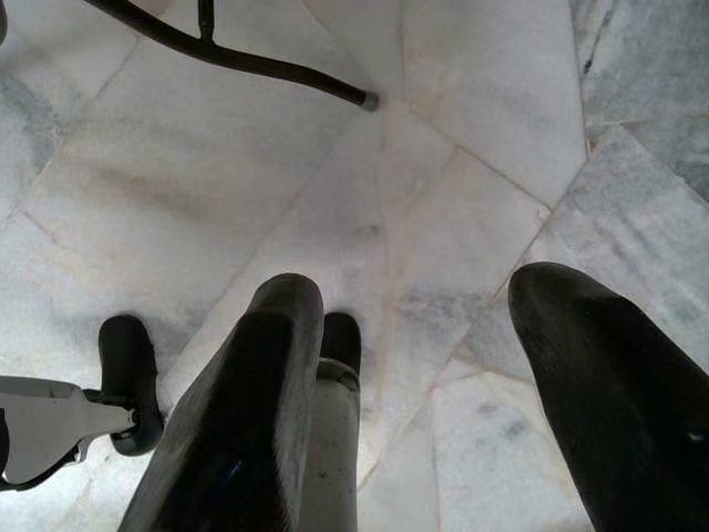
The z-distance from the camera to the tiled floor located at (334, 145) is 65.4 cm.
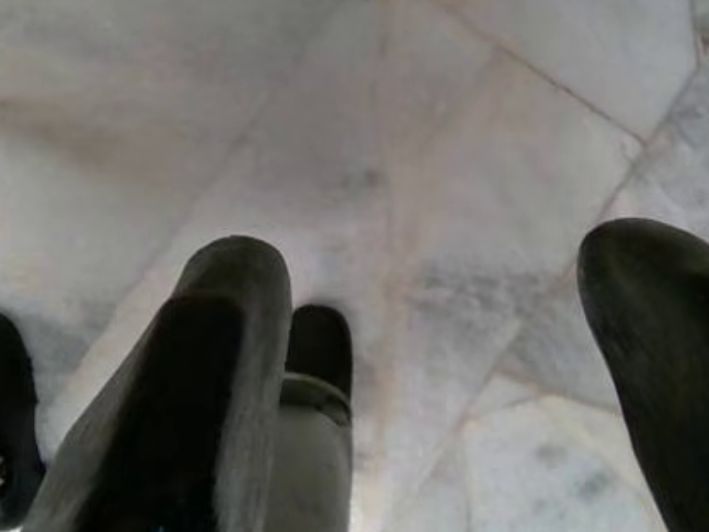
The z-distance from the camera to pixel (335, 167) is 65.0 cm.
